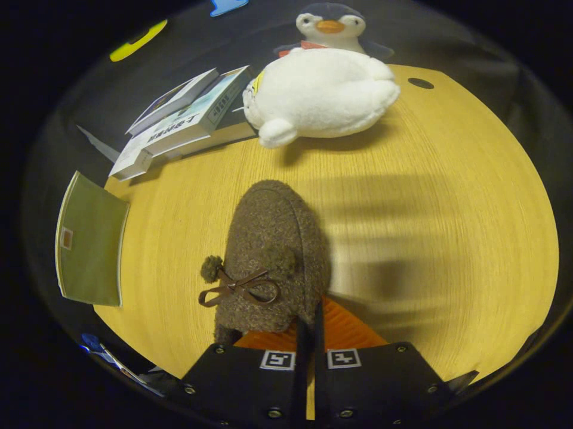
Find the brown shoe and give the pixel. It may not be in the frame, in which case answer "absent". [272, 256]
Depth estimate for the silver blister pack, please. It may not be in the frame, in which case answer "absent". absent
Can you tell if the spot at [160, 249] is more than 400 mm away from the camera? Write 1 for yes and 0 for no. 0
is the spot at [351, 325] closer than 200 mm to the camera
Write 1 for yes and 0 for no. 1
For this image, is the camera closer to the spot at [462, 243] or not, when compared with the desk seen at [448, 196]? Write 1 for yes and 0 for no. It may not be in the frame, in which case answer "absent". 1
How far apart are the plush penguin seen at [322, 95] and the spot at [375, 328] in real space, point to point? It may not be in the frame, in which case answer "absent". 248 mm
